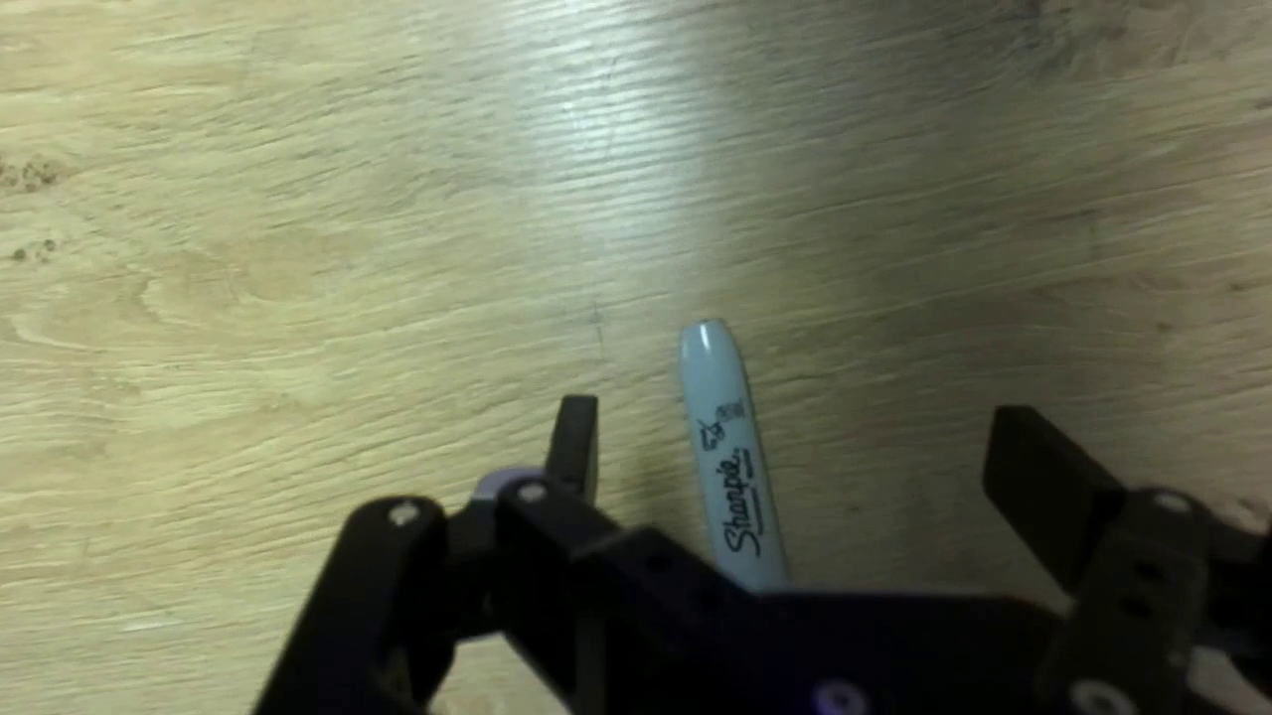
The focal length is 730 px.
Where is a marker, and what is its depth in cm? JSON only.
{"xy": [743, 529], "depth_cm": 22.6}
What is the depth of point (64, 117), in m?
0.251
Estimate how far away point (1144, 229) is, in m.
0.221
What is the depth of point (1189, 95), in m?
0.217
